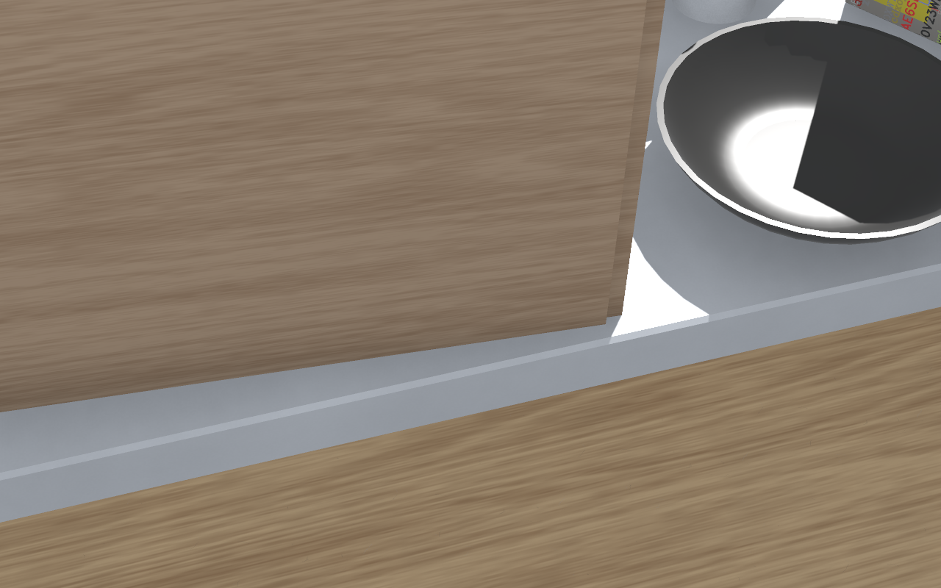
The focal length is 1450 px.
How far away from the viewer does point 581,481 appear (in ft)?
4.603

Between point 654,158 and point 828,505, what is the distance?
0.818 meters

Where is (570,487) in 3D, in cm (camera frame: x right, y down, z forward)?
(9.7, 18.7, 139.8)

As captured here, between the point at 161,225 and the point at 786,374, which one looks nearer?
the point at 161,225

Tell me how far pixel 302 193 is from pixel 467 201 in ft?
0.198

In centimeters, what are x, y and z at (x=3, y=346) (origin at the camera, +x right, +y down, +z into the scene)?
(-17.1, 1.9, 53.1)

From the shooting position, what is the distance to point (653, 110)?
0.682m

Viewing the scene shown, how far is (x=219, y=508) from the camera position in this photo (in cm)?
137.6

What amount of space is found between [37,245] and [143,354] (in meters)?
0.070

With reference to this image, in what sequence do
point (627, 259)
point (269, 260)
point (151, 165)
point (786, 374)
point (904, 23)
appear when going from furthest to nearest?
point (786, 374), point (904, 23), point (627, 259), point (269, 260), point (151, 165)

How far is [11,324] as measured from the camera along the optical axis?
0.524 m

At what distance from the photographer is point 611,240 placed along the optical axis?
0.555m

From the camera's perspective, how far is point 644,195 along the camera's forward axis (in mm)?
643

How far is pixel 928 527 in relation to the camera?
1373 millimetres

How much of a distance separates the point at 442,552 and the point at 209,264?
0.866m

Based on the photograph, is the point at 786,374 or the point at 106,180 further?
the point at 786,374

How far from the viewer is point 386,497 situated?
1388 millimetres
